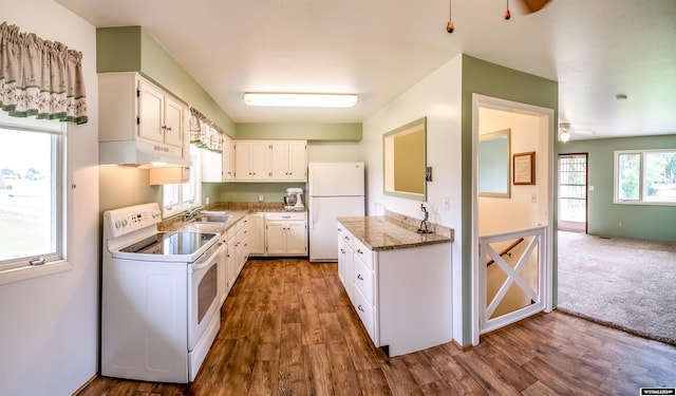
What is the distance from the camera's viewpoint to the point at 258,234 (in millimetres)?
4469

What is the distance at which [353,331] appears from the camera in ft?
7.93

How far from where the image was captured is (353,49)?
211 centimetres

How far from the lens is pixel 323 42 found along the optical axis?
2.02 meters

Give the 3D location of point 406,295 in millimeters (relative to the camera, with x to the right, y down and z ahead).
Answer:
(555, 792, 2131)

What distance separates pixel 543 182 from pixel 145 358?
3733 millimetres

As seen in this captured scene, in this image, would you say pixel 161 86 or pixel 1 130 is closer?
pixel 1 130

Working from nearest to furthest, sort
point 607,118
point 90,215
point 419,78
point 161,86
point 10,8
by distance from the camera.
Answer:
point 10,8
point 90,215
point 161,86
point 419,78
point 607,118

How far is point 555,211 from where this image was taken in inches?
106

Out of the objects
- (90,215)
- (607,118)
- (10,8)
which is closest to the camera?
(10,8)

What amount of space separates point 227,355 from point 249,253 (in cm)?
251

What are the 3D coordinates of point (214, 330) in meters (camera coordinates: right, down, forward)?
(-1.06, 1.13, 2.25)

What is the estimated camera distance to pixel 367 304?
7.51 ft

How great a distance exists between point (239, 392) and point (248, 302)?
1310mm

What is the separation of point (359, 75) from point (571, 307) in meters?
3.26

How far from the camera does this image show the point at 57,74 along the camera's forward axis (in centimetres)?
148

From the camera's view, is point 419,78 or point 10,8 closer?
point 10,8

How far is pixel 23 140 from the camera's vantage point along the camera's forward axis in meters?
1.49

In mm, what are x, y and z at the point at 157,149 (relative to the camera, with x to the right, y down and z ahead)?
(-1391, -375, 2020)

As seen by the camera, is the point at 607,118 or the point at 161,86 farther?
the point at 607,118

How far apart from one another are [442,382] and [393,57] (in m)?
2.52

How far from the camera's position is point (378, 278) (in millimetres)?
2070

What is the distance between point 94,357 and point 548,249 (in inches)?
156
